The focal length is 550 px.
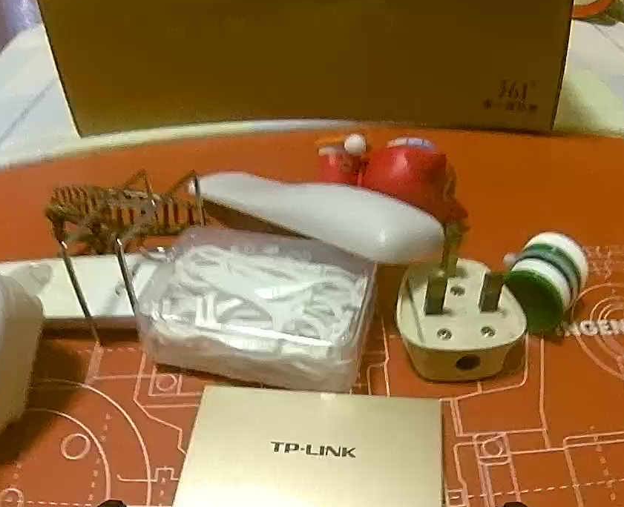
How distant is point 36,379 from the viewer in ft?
0.694

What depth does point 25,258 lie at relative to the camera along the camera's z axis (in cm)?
28.0

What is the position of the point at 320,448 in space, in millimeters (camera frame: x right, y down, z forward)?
(3, 63, 172)

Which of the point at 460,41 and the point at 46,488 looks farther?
the point at 460,41

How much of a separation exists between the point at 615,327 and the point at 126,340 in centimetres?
21.3

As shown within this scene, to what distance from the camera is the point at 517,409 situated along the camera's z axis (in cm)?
18.9

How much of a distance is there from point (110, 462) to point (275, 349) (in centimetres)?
7.4

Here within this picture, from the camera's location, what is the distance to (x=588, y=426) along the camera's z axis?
0.180 m

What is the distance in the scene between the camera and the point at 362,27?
0.315 m

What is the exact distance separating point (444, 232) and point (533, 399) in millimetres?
72

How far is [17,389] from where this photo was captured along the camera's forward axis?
184 millimetres

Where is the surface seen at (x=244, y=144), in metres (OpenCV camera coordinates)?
(-0.042, -0.071, 0.350)

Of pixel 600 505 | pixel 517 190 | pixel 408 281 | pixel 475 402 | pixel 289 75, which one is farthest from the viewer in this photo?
pixel 289 75

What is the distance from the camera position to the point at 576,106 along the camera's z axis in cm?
38.4

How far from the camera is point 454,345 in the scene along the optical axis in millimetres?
190

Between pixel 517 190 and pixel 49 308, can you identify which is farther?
pixel 517 190

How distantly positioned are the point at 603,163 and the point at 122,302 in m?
0.297

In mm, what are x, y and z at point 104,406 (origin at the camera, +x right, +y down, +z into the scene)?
(-81, 57, 200)

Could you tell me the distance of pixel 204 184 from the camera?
0.965ft

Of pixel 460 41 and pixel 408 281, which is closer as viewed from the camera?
pixel 408 281

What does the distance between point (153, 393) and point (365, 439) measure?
8.6 centimetres

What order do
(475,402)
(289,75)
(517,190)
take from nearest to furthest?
1. (475,402)
2. (517,190)
3. (289,75)

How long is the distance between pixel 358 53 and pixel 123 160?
164mm
